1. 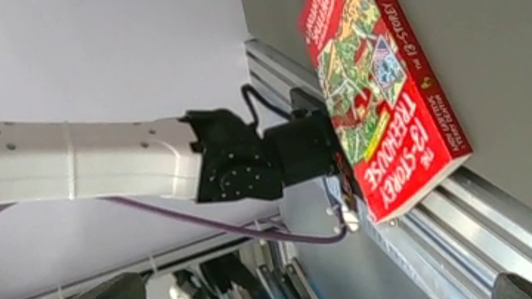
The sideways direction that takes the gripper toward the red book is right.
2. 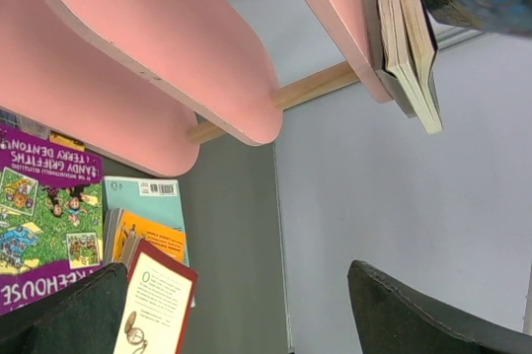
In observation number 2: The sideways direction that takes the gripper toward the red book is left.
